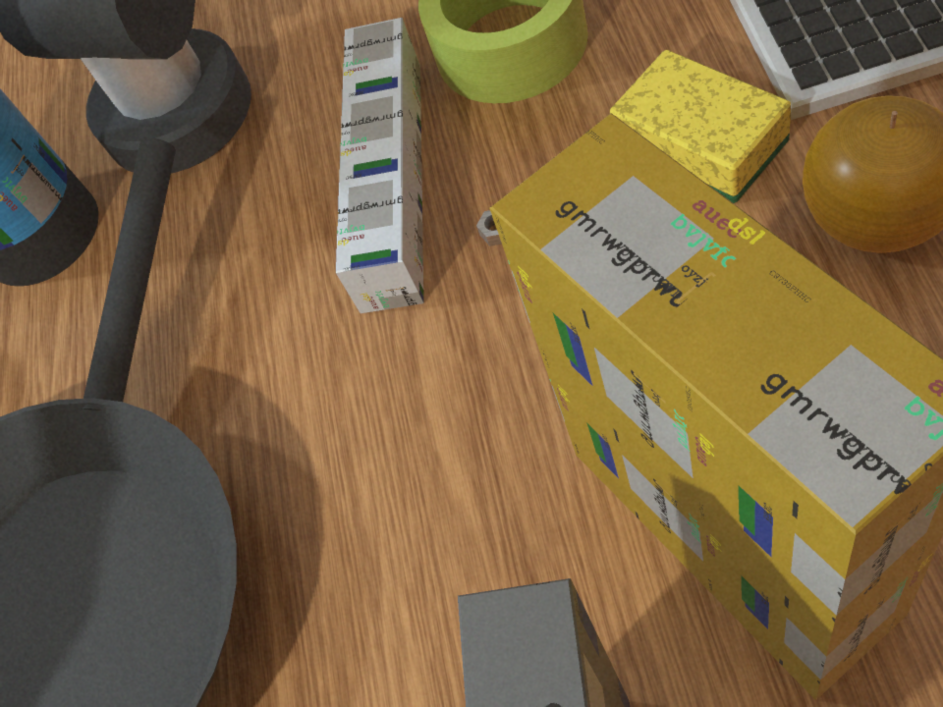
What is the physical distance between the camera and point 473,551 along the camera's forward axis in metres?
0.540

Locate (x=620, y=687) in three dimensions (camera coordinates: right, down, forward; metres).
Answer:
(0.064, 0.143, 0.447)

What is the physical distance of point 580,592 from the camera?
0.516 m

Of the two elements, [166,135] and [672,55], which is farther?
[166,135]

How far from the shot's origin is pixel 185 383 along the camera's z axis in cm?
63.6

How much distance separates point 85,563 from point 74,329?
6.61 inches

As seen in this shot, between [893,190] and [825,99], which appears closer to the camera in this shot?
[893,190]

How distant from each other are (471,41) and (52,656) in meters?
0.434

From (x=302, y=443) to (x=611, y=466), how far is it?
191 mm

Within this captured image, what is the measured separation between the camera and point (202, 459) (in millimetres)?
552

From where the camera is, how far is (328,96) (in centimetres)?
73.1

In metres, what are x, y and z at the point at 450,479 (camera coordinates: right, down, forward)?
(-0.011, 0.068, 0.563)

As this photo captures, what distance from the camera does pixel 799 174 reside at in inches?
23.97

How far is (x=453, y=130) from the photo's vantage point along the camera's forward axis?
2.258ft

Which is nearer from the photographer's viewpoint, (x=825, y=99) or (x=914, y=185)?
(x=914, y=185)

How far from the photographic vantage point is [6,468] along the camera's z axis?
1.997 feet

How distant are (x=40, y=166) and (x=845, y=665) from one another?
546 millimetres
